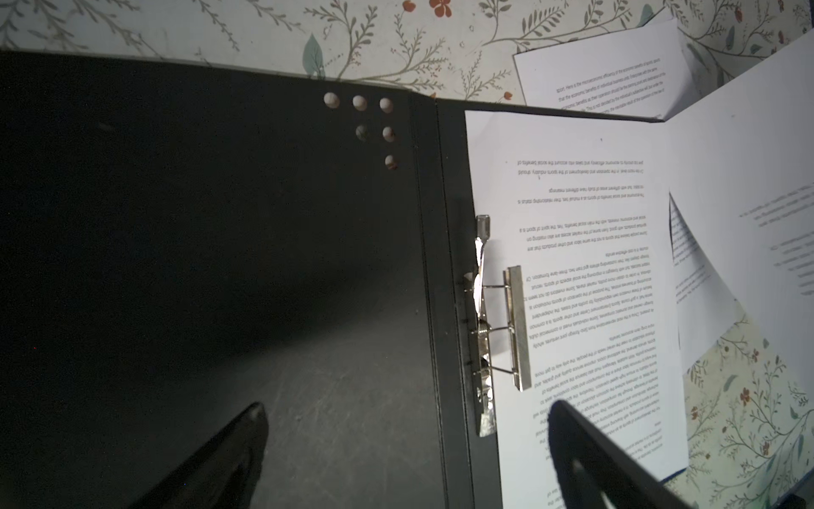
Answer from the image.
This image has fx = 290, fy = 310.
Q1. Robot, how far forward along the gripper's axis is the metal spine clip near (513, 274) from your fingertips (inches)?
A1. Still 3.2 in.

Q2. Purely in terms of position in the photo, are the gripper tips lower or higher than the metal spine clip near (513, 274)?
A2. In the photo, the gripper tips appear lower than the metal spine clip near (513, 274).

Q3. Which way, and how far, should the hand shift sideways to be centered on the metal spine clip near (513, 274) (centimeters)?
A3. From here, 6.3 cm to the right.

